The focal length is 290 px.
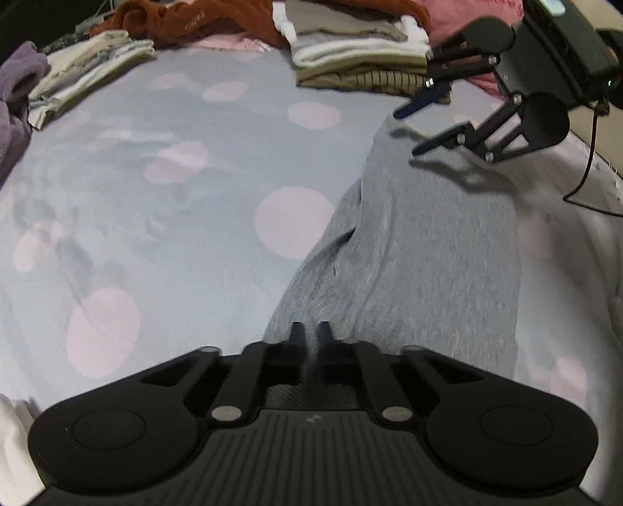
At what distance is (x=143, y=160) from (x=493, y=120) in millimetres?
344

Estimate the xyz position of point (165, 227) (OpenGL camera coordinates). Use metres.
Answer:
(-0.124, 0.029, -0.219)

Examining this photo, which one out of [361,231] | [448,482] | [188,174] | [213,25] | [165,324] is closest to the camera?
[448,482]

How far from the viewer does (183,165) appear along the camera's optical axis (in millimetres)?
262

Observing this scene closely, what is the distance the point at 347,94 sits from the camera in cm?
37.5

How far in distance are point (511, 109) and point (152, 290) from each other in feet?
1.034

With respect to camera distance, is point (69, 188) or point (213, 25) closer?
point (69, 188)

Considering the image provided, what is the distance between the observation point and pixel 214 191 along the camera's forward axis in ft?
0.803

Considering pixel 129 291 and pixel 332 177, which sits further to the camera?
pixel 332 177

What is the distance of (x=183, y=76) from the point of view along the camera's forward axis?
39.8 cm

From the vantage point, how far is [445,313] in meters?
0.182

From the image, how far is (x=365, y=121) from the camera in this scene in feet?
1.090

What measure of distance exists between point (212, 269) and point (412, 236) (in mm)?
153

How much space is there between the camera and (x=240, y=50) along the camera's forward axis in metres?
0.478

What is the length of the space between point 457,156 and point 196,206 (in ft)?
0.923

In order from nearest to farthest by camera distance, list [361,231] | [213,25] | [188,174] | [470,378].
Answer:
[470,378]
[361,231]
[188,174]
[213,25]

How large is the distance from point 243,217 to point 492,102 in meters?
0.549

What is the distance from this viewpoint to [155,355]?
163mm

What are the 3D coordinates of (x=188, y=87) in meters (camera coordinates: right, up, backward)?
(-0.202, 0.278, -0.372)

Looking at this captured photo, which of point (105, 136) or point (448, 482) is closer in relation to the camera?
point (448, 482)

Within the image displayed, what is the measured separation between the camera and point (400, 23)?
0.384 metres

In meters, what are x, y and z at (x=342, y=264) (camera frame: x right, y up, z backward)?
(0.018, -0.001, -0.195)

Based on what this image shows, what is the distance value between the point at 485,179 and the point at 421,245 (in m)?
0.151
